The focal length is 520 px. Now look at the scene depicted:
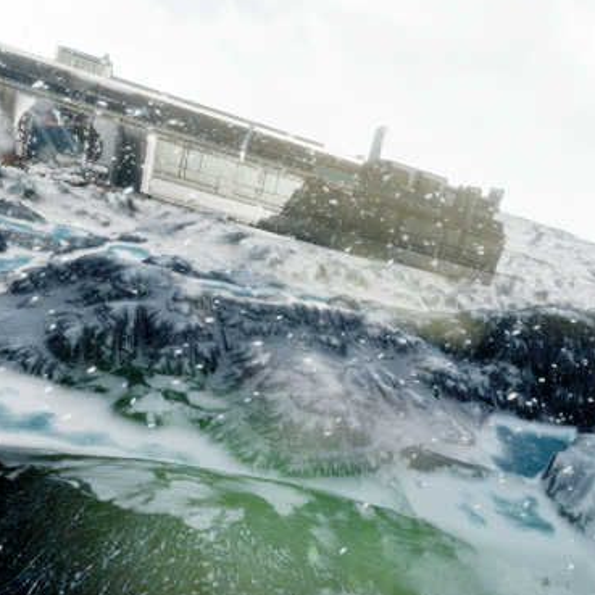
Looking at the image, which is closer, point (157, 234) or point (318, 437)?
point (318, 437)

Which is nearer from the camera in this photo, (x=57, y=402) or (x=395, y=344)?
(x=57, y=402)

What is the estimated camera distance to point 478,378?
14040mm

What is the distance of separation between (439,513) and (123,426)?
5385 mm

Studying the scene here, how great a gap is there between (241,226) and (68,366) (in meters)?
17.3

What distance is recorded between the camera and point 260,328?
11666mm

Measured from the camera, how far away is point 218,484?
6068mm

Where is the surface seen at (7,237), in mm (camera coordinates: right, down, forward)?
(-8232, -1618, 16835)

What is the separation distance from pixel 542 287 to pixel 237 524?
32.0 meters

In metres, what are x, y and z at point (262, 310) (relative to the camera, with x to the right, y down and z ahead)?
(-0.73, 0.33, 12.04)

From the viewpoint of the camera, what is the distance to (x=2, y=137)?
25.8 metres

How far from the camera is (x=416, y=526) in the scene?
23.9 ft

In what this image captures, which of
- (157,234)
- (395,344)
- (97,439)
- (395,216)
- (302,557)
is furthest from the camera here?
(395,216)

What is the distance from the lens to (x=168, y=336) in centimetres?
1043

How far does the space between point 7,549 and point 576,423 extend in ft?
44.2

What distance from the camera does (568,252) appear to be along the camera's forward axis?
4523cm

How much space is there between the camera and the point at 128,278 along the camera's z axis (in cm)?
1183

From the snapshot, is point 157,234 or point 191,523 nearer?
point 191,523

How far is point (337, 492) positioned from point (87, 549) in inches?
165

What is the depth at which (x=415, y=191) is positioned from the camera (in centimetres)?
2843

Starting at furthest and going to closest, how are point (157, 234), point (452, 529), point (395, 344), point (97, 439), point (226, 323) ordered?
point (157, 234) > point (395, 344) > point (226, 323) > point (97, 439) > point (452, 529)

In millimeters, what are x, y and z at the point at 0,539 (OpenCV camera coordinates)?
(-2655, 2225, 5001)

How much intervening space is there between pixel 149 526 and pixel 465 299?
21.6 m
